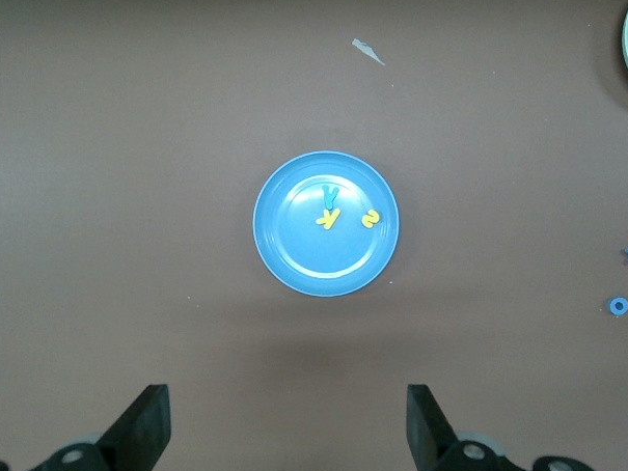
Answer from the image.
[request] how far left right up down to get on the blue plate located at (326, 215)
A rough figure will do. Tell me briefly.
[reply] Slide 26 mm to the right and 63 mm up.
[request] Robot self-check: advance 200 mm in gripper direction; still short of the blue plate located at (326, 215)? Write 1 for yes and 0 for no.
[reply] 1
